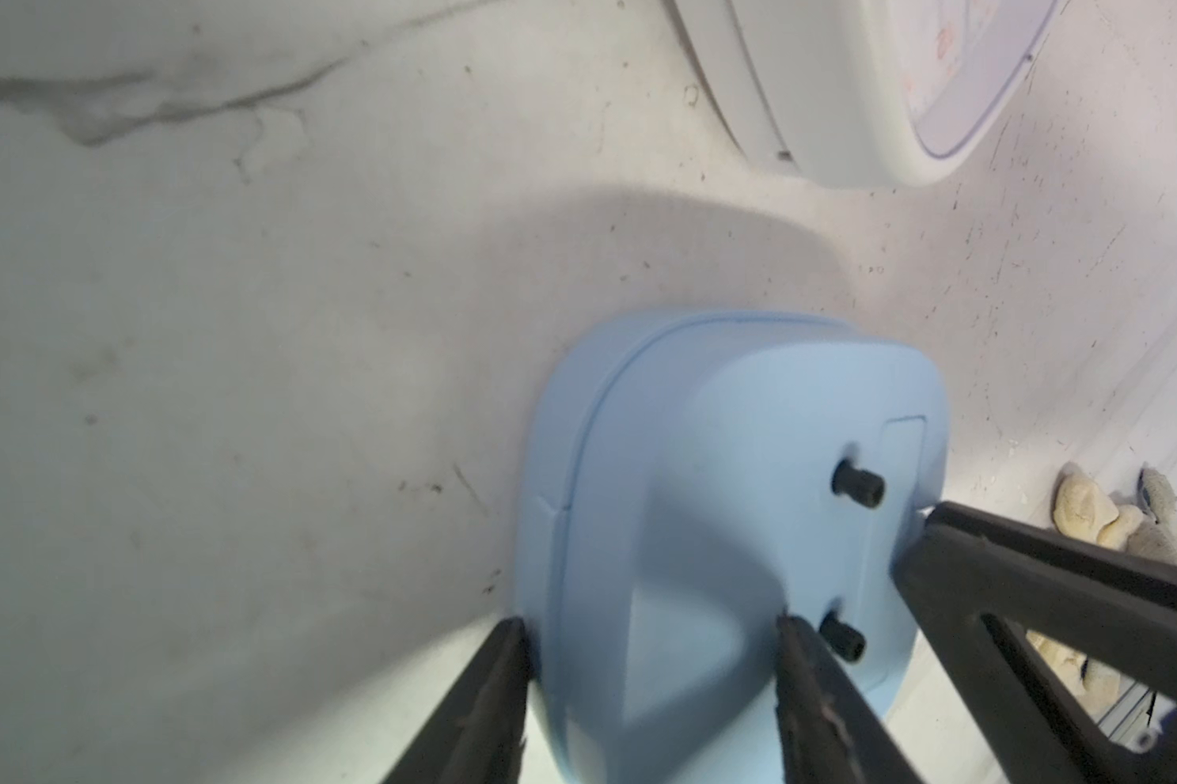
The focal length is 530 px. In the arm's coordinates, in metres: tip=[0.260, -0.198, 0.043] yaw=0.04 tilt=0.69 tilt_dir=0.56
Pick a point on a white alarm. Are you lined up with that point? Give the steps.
White alarm: pixel (867, 0)
Where the gripper would land, going straight down: (657, 649)
Offset right in the image ≈ 0.025 m
Offset up in the image ≈ 0.099 m
Image right, in the arm's axes = (cos(yaw), sin(yaw)) = (cos(0.04), sin(0.04)) = (0.999, 0.040)
Image up, in the arm's axes = (-sin(yaw), cos(yaw)) = (-0.040, 0.999)
Move = offset right × image right + offset up × image up = 0.025 × (0.999, 0.040) + 0.099 × (-0.040, 0.999) = (0.021, 0.100) m
New position = tip + move = (0.260, -0.198) + (0.021, 0.100) = (0.281, -0.098) m
Distance to move = √(0.021² + 0.100²) = 0.102 m
Lined up (within 0.02 m)? 0.102 ≥ 0.02, so no
